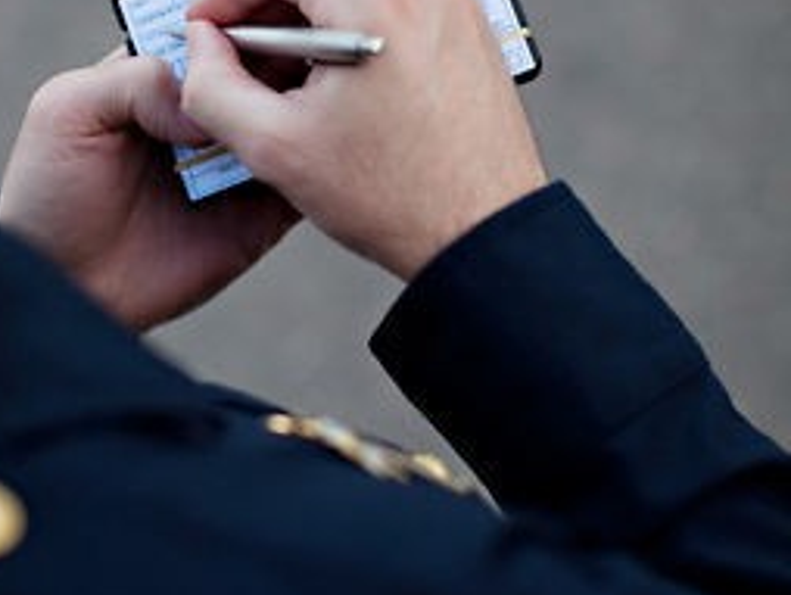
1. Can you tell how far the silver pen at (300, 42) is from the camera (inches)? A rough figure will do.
31
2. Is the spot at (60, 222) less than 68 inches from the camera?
Yes
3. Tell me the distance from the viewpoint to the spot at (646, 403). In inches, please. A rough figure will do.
29
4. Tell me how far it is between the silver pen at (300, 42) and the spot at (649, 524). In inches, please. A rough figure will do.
8
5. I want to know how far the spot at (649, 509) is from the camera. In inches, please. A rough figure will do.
28
